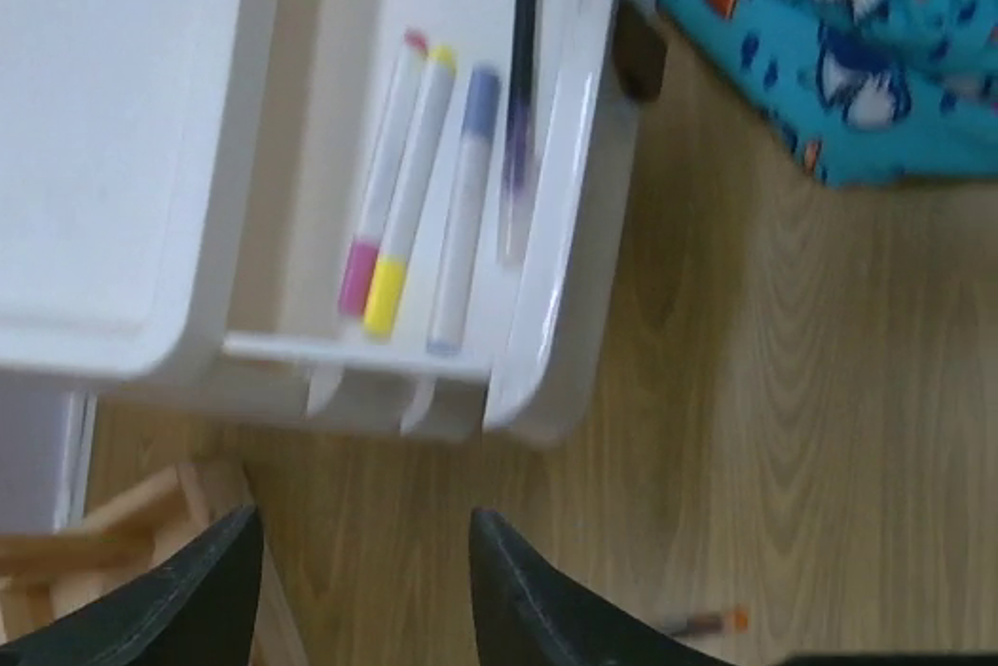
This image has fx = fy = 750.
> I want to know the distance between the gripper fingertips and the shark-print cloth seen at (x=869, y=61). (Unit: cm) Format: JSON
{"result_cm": 38.1}
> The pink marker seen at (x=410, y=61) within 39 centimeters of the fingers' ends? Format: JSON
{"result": true}
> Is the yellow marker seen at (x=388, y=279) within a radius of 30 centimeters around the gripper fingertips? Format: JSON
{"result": true}
